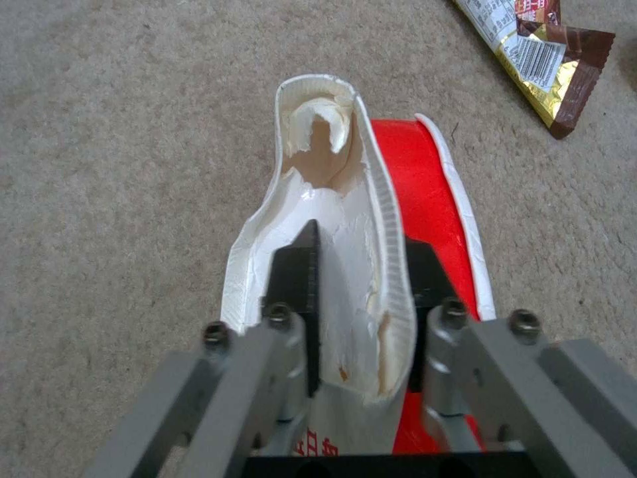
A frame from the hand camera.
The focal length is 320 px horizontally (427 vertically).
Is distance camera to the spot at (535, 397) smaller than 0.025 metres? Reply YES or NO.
NO
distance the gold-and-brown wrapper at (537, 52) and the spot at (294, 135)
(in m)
about 0.181 metres
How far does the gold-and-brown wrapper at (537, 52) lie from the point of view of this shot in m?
about 0.210 metres
